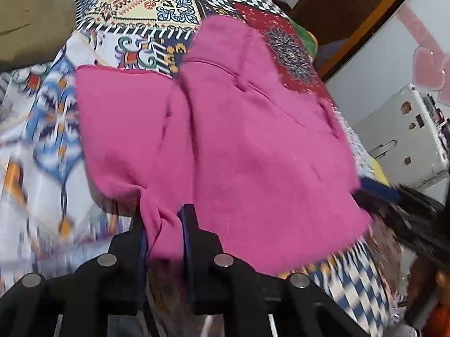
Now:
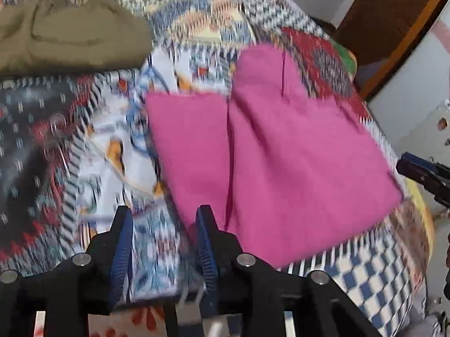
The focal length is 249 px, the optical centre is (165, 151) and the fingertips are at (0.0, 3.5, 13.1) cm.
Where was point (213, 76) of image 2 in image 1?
[144, 64]
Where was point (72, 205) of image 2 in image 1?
out of view
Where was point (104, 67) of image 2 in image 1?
[15, 63]
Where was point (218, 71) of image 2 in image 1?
[152, 57]
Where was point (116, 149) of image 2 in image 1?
[15, 174]
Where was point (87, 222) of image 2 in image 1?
out of view
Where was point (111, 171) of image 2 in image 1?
[9, 204]
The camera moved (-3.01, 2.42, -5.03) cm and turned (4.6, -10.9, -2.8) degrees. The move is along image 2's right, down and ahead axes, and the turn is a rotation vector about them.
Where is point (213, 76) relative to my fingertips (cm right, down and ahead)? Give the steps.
In image 1: (144, 64)
Lens distortion: too large to triangulate
Depth ≈ 29.3 cm
Right of the camera ≈ 5.8 cm
Down from the camera ≈ -9.2 cm
Offset = (right, down, depth) − fingertips = (5.8, -9.2, 29.3) − (0.0, 3.5, 13.1) = (5.8, -12.7, 16.2) cm
Between the fingers? no
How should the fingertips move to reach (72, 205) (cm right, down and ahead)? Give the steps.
In image 1: out of view, so can't triangulate
Depth ≈ 19.9 cm
Right of the camera ≈ -8.0 cm
Down from the camera ≈ 4.6 cm
Offset = (right, down, depth) − fingertips = (-8.0, 4.6, 19.9) − (0.0, 3.5, 13.1) = (-8.0, 1.1, 6.8) cm
Between the fingers? no
